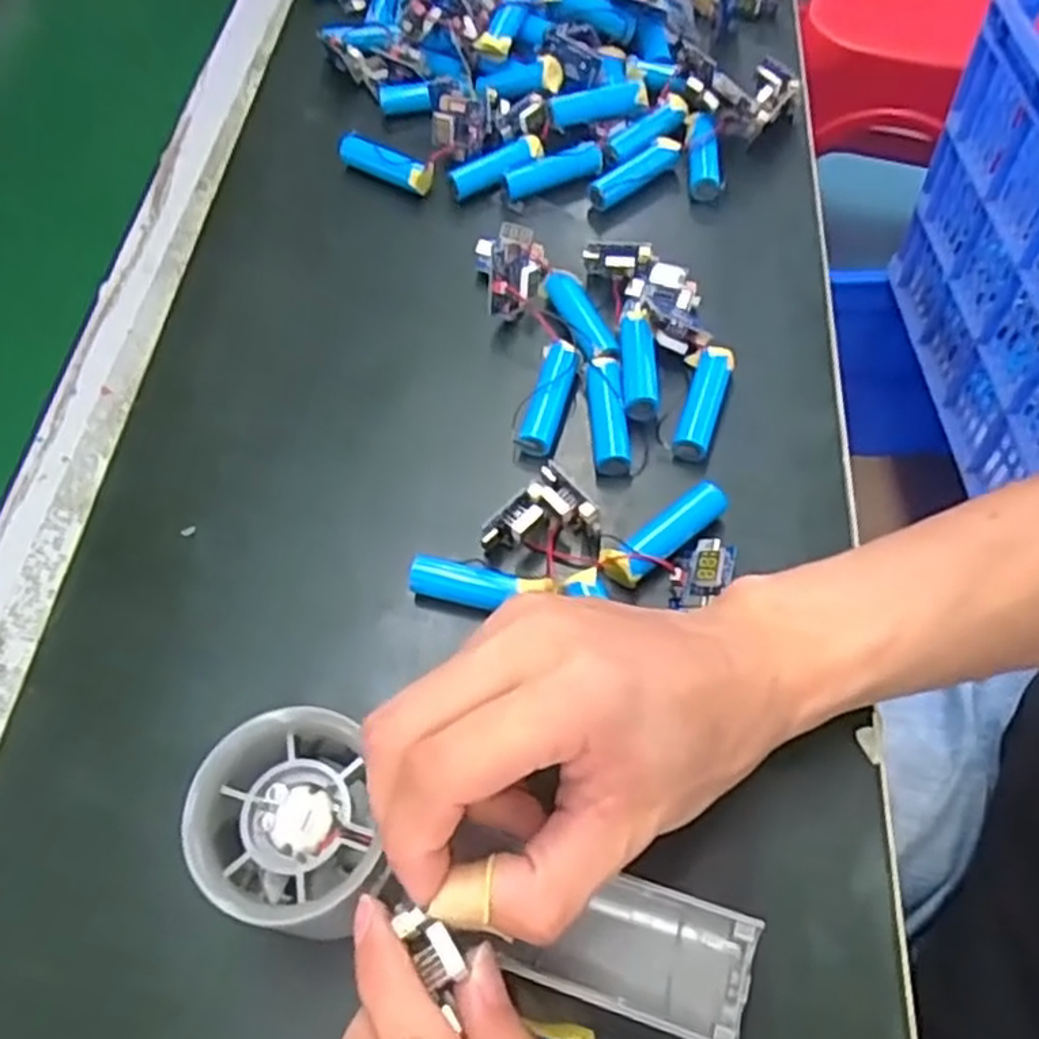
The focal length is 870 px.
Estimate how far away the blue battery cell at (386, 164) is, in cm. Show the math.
Edge pixels: (339, 145), (433, 182)
Actual size ≈ 5.2 cm
Size in the image = √((433 − 339)² + (182 − 145)²) = 101 px
Depth = focal length × actual size / size in the image = 870 × 5.2 / 101 = 44.8 cm
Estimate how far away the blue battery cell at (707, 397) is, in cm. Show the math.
Edge pixels: (720, 346), (686, 462)
Actual size ≈ 5.0 cm
Size in the image = √((720 − 686)² + (462 − 346)²) = 121 px
Depth = focal length × actual size / size in the image = 870 × 5.0 / 121 = 36.0 cm
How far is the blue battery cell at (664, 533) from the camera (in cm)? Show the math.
Edge pixels: (608, 576), (724, 494)
Actual size ≈ 5.4 cm
Size in the image = √((724 − 608)² + (576 − 494)²) = 142 px
Depth = focal length × actual size / size in the image = 870 × 5.4 / 142 = 33.1 cm
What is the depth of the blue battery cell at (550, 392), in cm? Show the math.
Edge pixels: (570, 343), (527, 456)
Actual size ≈ 5.1 cm
Size in the image = √((570 − 527)² + (456 − 343)²) = 121 px
Depth = focal length × actual size / size in the image = 870 × 5.1 / 121 = 36.7 cm
